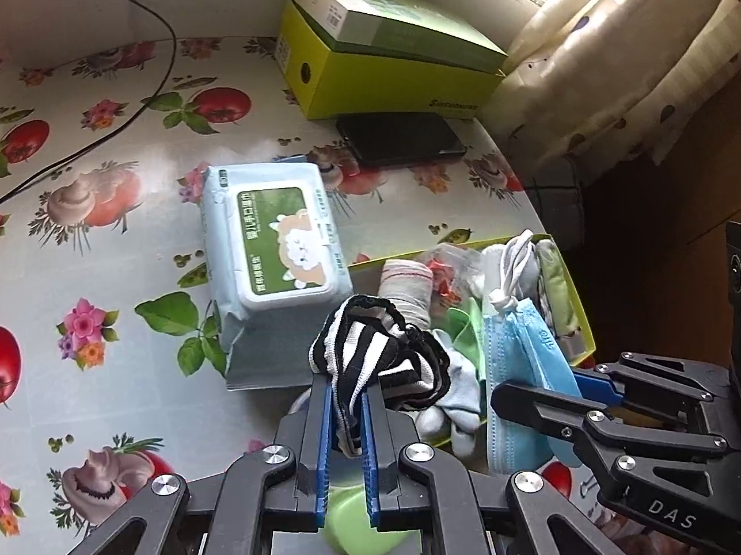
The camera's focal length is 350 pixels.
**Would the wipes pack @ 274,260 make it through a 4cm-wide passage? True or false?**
False.

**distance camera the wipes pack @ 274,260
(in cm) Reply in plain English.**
The estimated depth of the wipes pack @ 274,260 from the camera is 22.3cm.

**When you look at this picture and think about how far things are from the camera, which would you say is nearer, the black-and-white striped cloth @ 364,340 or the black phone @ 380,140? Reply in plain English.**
Between the black-and-white striped cloth @ 364,340 and the black phone @ 380,140, the one that comes first in depth is the black-and-white striped cloth.

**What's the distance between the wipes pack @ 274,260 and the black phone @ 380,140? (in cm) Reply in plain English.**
The wipes pack @ 274,260 and the black phone @ 380,140 sit about 23.5cm from each other.

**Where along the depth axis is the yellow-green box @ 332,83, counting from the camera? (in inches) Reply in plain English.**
From the lens, the yellow-green box @ 332,83 is about 12.9in away.

